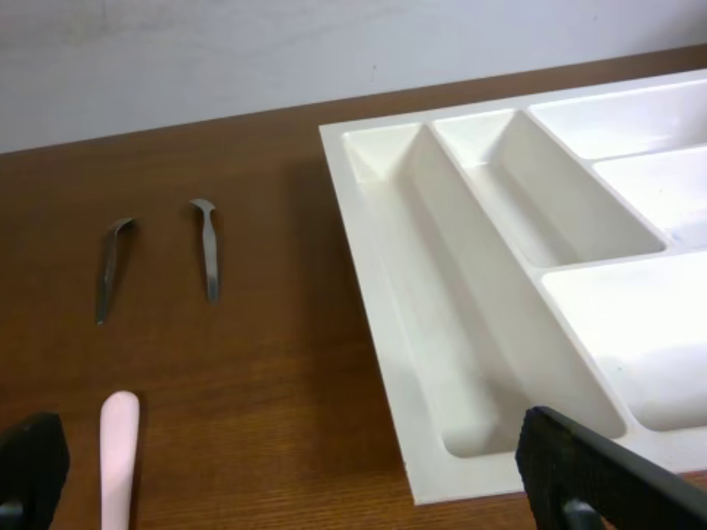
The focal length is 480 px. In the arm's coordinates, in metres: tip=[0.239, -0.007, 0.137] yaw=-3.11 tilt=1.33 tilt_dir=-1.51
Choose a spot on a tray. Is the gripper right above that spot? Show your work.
Tray: at (554, 212)
Where the gripper would land: below the image
Gap right in the image: about 0.180 m
Gap up in the image: about 0.248 m
Image right, in the arm's axes = (cos(yaw), sin(yaw)) = (cos(-3.11), sin(-3.11)) = (-1.000, -0.032)
Image up, in the arm's axes = (-sin(yaw), cos(yaw)) = (0.032, -1.000)
Move = gap right * image right + gap up * image up = 0.180 * (-1.000, -0.032) + 0.248 * (0.032, -1.000) = (-0.172, -0.254) m
Target = tip + move = (0.239, -0.007) + (-0.172, -0.254) = (0.067, -0.261) m
Distance to move = sqrt((-0.172)^2 + (-0.254)^2) = 0.307 m
Lined up (within 0.02 m)? 0.307 >= 0.02, so no
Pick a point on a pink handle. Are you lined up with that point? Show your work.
Pink handle: at (120, 410)
Where the gripper would land: below the image
Gap right in the image: about -0.117 m
Gap up in the image: about 0.105 m
Image right, in the arm's axes = (cos(yaw), sin(yaw)) = (cos(-3.11), sin(-3.11)) = (-1.000, -0.032)
Image up, in the arm's axes = (-sin(yaw), cos(yaw)) = (0.032, -1.000)
Move = gap right * image right + gap up * image up = -0.117 * (-1.000, -0.032) + 0.105 * (0.032, -1.000) = (0.120, -0.101) m
Target = tip + move = (0.239, -0.007) + (0.120, -0.101) = (0.359, -0.108) m
Distance to move = sqrt(0.120^2 + (-0.101)^2) = 0.157 m
Lined up (within 0.02 m)? 0.157 >= 0.02, so no
